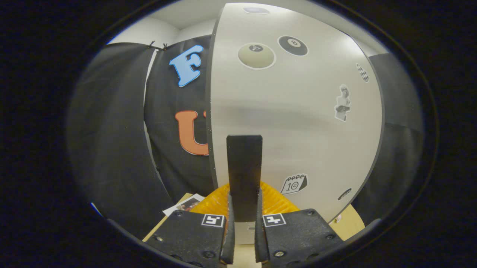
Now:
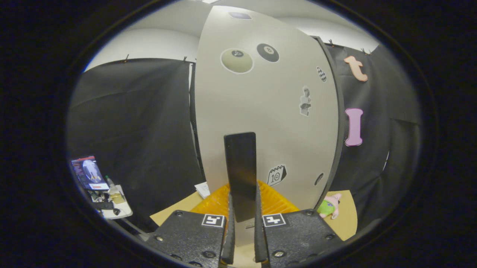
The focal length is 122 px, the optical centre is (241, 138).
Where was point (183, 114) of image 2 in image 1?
[140, 112]
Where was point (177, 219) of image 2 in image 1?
on the gripper
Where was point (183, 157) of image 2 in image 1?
[142, 167]
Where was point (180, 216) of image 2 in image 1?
on the gripper
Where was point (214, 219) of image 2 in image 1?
on the gripper
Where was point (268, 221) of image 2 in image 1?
on the gripper
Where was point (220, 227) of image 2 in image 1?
on the gripper
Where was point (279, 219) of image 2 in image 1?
on the gripper
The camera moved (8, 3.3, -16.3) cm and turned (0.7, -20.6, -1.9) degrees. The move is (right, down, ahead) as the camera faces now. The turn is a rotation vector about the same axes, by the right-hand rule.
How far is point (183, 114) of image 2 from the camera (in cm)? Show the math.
Match in image 1: (140, 112)
Lens distortion: too large to triangulate
Estimated depth ≈ 98.2 cm
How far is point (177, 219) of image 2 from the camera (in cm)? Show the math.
Match in image 1: it moves with the camera, so can't triangulate
Estimated depth ≈ 5.9 cm
